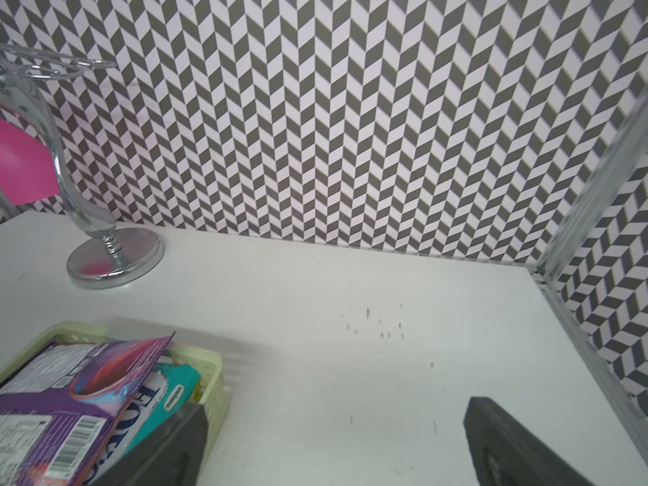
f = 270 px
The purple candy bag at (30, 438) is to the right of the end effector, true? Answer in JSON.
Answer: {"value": false}
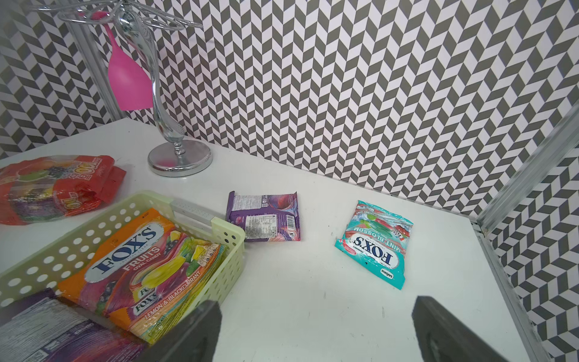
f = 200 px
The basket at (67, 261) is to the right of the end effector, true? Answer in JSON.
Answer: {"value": false}
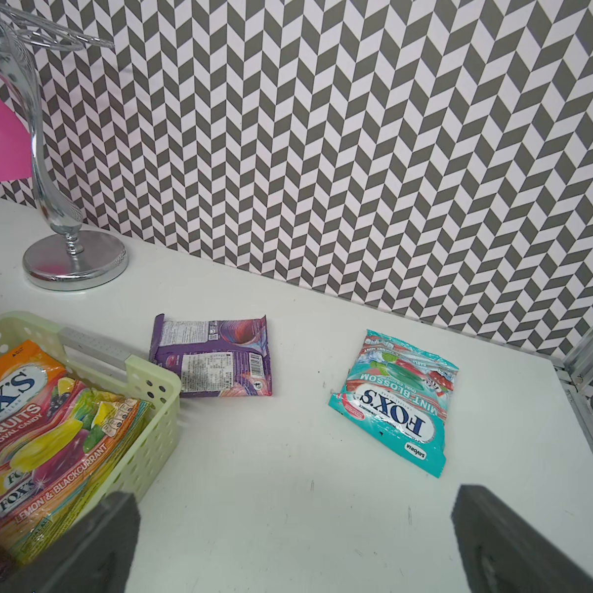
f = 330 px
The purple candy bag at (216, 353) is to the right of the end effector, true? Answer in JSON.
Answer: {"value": false}
